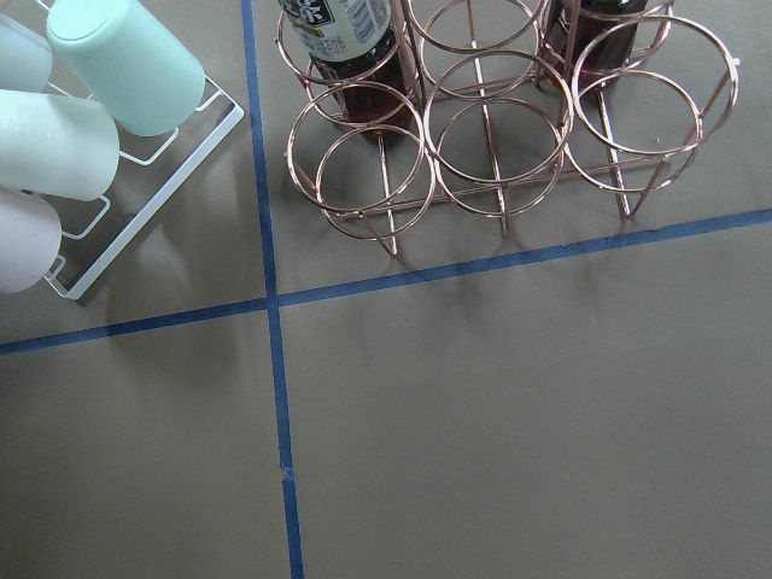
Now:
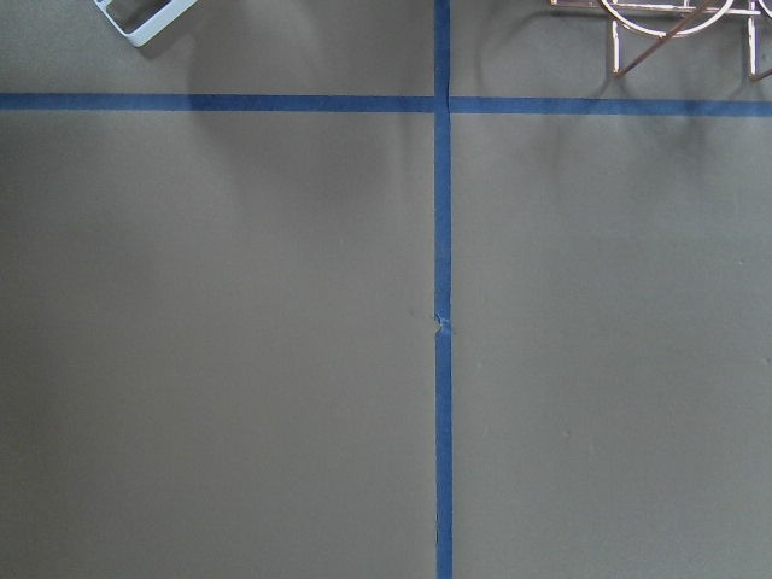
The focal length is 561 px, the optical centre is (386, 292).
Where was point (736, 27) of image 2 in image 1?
[490, 197]
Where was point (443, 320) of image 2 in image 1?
[287, 468]
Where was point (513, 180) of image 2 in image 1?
[329, 349]
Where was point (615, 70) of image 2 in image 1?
[395, 252]
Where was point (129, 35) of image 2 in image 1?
[68, 293]
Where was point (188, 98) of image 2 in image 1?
[107, 328]
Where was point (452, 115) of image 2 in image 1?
[280, 308]
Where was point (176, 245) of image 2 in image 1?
[101, 433]
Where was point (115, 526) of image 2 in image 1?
out of view
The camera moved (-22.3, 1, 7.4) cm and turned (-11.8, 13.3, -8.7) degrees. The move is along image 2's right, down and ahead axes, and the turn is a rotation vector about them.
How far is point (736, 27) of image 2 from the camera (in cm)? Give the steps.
In image 1: (490, 197)
Lens distortion: small
Corrected for the turn = (490, 197) rotated by (11.8, -13.3, 8.7) degrees = (383, 83)
Parallax in x = 383 - 736 = -353 px
Pixels from centre = 383 - 386 = -3 px
Depth = (focal length · move right - pixels from centre · move ahead) / parallax = (561 · (-22.3) - (-3) · 7.4) / (-353) = (-12510.3 - (-22.2)) / (-353) = -12488.1 / (-353) = 35.4 cm
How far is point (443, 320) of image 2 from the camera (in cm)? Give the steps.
In image 1: (287, 468)
Lens distortion: small
Corrected for the turn = (287, 468) rotated by (11.8, -13.3, 8.7) degrees = (133, 328)
Parallax in x = 133 - 443 = -310 px
Pixels from centre = 133 - 386 = -253 px
Depth = (focal length · move right - pixels from centre · move ahead) / parallax = (561 · (-22.3) - (-253) · 7.4) / (-310) = (-12510.3 - (-1872.2)) / (-310) = -10638.1 / (-310) = 34.3 cm
